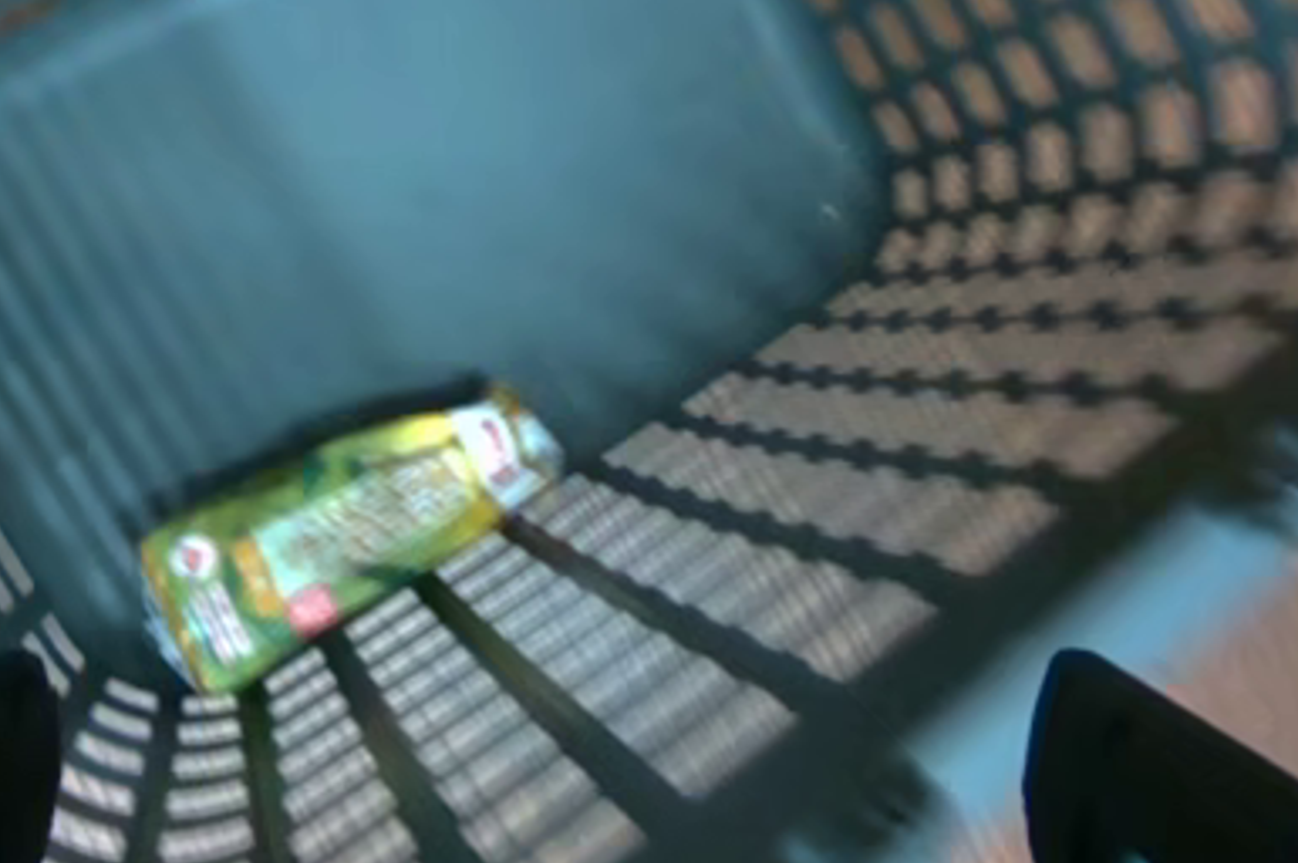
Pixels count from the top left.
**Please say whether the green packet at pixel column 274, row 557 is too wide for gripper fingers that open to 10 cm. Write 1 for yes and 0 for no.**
0

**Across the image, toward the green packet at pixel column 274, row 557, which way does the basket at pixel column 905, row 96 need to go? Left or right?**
Left.

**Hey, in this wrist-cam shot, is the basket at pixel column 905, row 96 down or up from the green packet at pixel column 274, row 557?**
Up.

